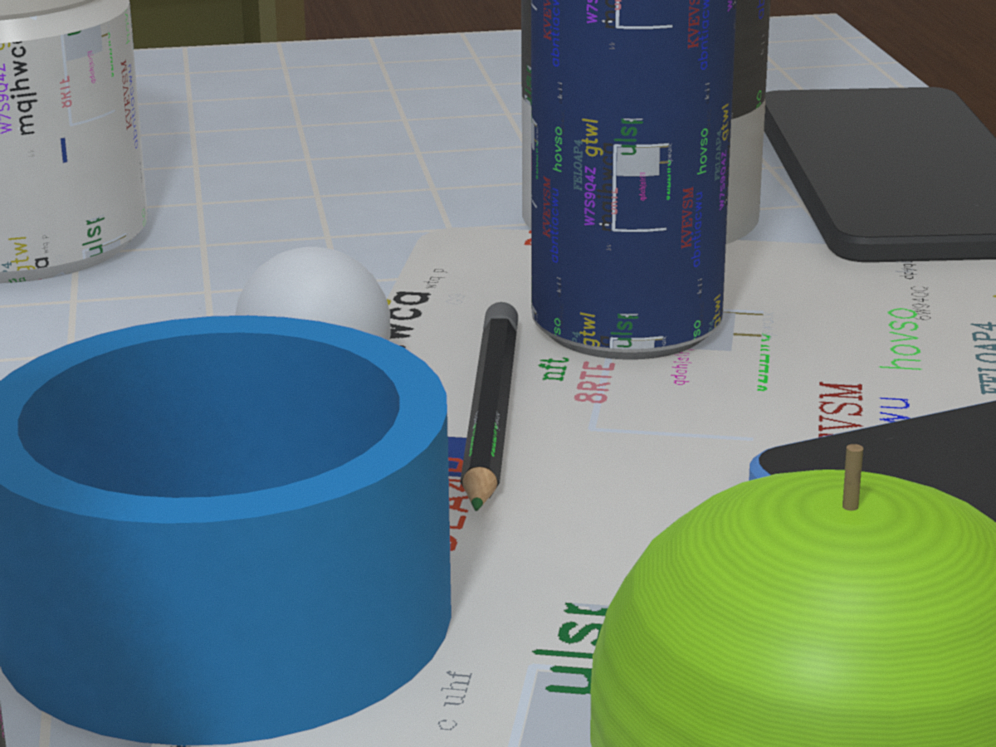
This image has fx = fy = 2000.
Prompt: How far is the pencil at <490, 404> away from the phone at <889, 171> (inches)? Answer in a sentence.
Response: The distance separating the pencil at <490, 404> and the phone at <889, 171> is roughly 8.6 inches.

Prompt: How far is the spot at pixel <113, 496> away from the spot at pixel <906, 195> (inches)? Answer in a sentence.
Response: The distance separating the spot at pixel <113, 496> and the spot at pixel <906, 195> is roughly 13.4 inches.

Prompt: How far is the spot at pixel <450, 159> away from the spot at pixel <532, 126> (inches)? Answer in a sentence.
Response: The distance separating the spot at pixel <450, 159> and the spot at pixel <532, 126> is roughly 6.6 inches.

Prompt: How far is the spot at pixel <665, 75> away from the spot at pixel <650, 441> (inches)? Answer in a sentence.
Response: The distance separating the spot at pixel <665, 75> and the spot at pixel <650, 441> is roughly 3.6 inches.

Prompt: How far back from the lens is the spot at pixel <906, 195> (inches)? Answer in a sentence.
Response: Along the camera's viewing axis, the spot at pixel <906, 195> is 24.8 inches out.

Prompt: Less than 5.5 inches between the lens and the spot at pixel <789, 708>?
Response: Nope.

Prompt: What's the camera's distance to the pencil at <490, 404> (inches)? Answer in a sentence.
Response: The range from the camera to the pencil at <490, 404> is 19.4 inches.

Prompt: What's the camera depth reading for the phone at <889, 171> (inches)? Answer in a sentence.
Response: From the viewpoint of this photo, the phone at <889, 171> is 25.7 inches away.

